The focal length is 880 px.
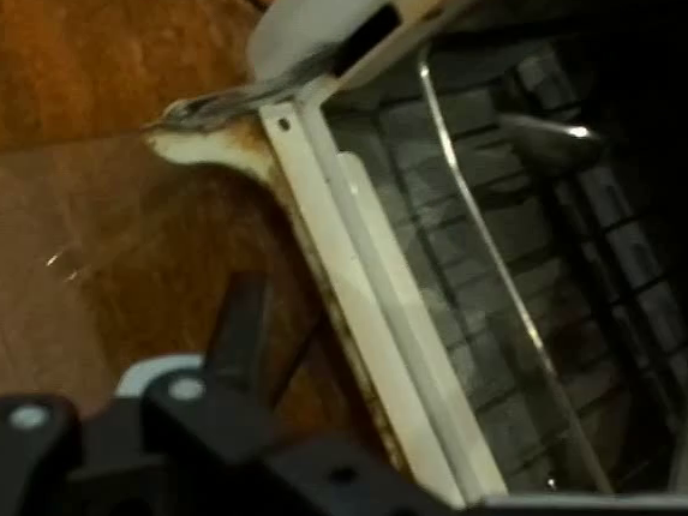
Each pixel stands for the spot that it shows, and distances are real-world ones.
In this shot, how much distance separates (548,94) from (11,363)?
20.3cm

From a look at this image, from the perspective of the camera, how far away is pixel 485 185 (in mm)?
316

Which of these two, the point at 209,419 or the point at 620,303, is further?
the point at 620,303

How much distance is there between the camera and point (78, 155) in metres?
0.26

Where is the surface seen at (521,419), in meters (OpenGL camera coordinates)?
(0.057, -0.052, -0.289)

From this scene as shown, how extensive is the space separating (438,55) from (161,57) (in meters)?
0.09

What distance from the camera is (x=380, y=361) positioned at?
25.7cm

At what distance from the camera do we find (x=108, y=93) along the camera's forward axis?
26.8cm

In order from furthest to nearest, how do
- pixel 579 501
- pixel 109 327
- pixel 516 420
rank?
pixel 516 420
pixel 109 327
pixel 579 501

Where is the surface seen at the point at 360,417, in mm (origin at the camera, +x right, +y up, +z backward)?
(5, -50, -280)

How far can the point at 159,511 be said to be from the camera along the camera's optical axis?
0.12m

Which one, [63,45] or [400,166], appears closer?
[63,45]

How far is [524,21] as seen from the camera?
0.26 m

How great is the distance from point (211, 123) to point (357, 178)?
4.7 cm

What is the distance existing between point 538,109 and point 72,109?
0.17 metres

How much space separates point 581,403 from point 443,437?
2.82 inches

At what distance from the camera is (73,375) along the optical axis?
0.23 metres

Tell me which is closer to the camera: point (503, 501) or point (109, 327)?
point (503, 501)

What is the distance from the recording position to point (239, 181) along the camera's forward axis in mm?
283

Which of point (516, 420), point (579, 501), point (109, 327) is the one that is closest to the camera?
point (579, 501)

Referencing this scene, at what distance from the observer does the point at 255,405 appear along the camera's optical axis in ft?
0.37

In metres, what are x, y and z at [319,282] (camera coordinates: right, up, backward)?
(-0.007, -0.007, -0.256)

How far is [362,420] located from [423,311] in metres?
0.04
